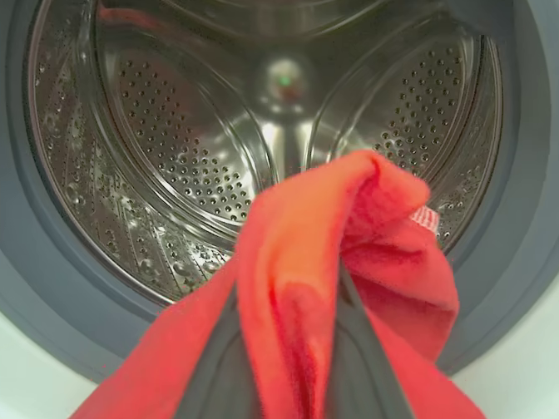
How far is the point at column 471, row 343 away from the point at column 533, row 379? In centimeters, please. About 4.9 centimeters
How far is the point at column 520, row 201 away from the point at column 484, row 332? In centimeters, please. About 7.4 centimeters
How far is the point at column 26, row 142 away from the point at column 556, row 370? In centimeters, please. About 33.2 centimeters
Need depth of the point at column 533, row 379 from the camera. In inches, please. About 9.1 inches
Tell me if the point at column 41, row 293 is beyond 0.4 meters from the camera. No
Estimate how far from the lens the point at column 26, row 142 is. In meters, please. About 0.239 meters
